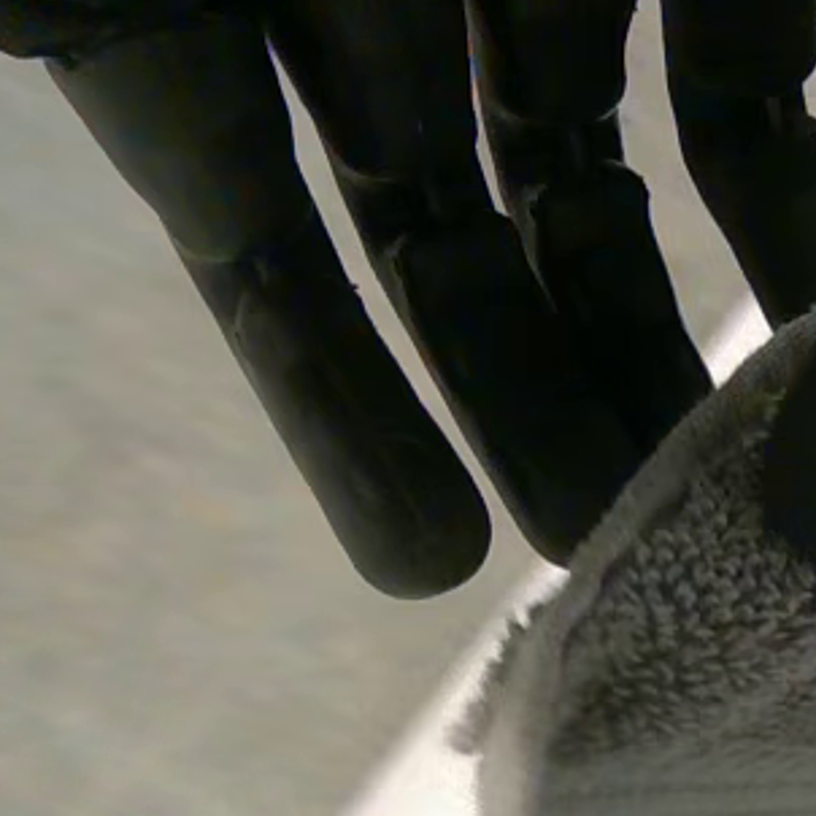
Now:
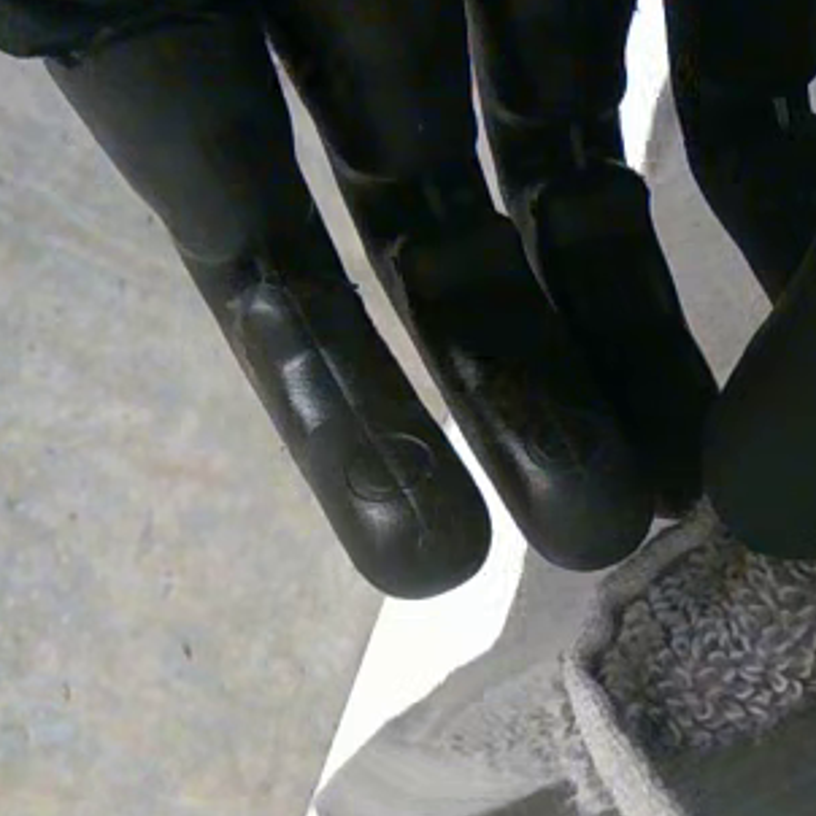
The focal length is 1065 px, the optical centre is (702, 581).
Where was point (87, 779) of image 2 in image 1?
[274, 601]
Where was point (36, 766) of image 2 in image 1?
[238, 574]
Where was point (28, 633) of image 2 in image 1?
[272, 458]
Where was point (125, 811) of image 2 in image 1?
[294, 640]
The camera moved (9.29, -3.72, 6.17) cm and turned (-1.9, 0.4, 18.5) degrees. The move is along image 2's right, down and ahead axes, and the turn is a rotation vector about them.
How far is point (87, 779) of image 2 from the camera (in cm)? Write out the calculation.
In image 1: (274, 601)
Lens distortion: small
Corrected for the turn = (274, 601) rotated by (1.9, -0.4, -18.5) degrees = (289, 702)
Disparity in x = 289 − 87 = 202 px
Pixels from centre = 289 − 702 = -413 px
Depth = (focal length × move right − pixels from centre × move ahead) ÷ disparity = (1065 × 9.29 − (-413) × 6.17) ÷ 202 = (9893.85 − (-2548.21)) ÷ 202 = 12442.06 ÷ 202 = 61.6 cm
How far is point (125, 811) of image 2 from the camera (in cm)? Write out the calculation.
In image 1: (294, 640)
Lens distortion: small
Corrected for the turn = (294, 640) rotated by (1.9, -0.4, -18.5) degrees = (321, 733)
Disparity in x = 321 − 125 = 196 px
Pixels from centre = 321 − 702 = -381 px
Depth = (focal length × move right − pixels from centre × move ahead) ÷ disparity = (1065 × 9.29 − (-381) × 6.17) ÷ 196 = (9893.85 − (-2350.77)) ÷ 196 = 12244.62 ÷ 196 = 62.5 cm
